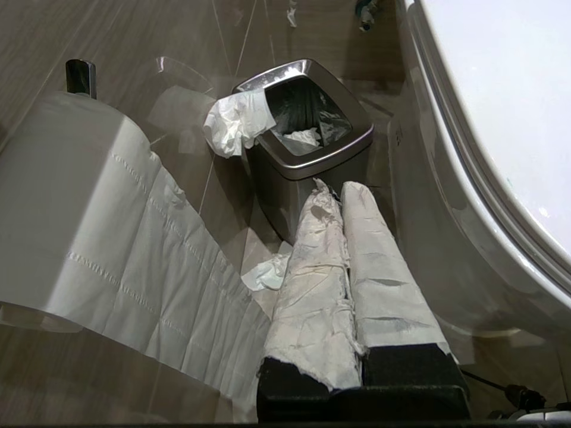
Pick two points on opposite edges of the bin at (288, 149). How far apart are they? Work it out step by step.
True size ≈ 21.9 cm
Edges: (249, 174), (361, 106)
Size in the image = √((361 − 249)² + (174 − 106)²) = 131 px
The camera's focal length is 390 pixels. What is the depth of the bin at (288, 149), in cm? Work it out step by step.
Distance from the camera = focal length × true size ÷ size in the image = 390 × 21.9 ÷ 131 = 65.2 cm
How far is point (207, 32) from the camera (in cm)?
54.7
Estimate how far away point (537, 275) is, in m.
0.335
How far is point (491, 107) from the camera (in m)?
0.391
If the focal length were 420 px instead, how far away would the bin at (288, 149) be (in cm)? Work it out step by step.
Distance from the camera = focal length × true size ÷ size in the image = 420 × 21.9 ÷ 131 = 70.2 cm
